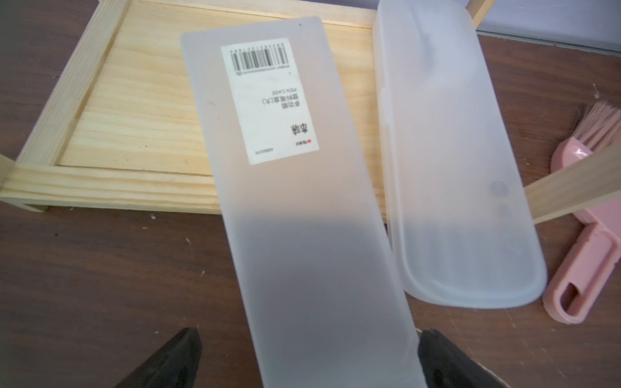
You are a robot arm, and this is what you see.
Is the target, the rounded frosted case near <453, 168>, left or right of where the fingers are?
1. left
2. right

2

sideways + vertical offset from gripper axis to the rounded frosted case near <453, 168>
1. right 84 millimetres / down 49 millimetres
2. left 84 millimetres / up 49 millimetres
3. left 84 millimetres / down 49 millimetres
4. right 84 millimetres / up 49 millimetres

4

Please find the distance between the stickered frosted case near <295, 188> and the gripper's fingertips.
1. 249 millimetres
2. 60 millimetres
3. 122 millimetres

2

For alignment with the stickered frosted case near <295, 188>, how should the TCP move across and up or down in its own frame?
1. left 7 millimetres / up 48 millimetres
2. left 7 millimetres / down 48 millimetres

1

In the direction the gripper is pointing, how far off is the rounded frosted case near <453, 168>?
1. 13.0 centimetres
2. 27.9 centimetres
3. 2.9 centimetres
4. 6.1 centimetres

4

